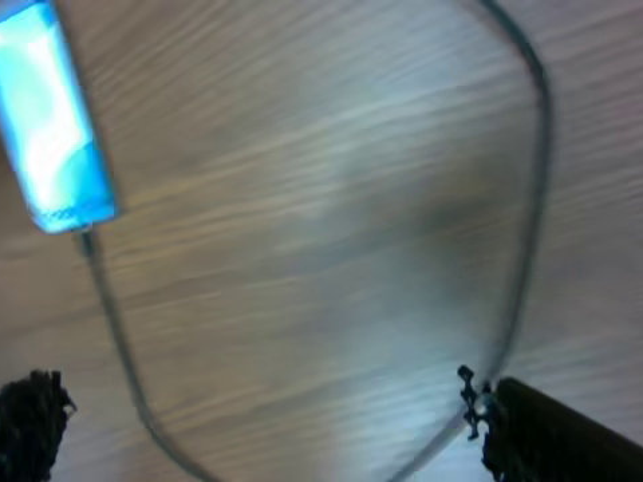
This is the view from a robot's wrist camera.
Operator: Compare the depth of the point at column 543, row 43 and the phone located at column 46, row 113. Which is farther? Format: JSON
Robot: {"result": "phone located at column 46, row 113"}
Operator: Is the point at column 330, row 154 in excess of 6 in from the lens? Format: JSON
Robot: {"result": true}
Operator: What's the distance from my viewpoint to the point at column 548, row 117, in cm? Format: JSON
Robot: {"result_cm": 23.8}
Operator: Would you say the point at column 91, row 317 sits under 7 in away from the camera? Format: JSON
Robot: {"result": false}
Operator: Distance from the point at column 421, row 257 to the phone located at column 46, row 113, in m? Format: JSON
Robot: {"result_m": 0.278}
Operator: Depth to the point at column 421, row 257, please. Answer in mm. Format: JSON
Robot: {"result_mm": 271}
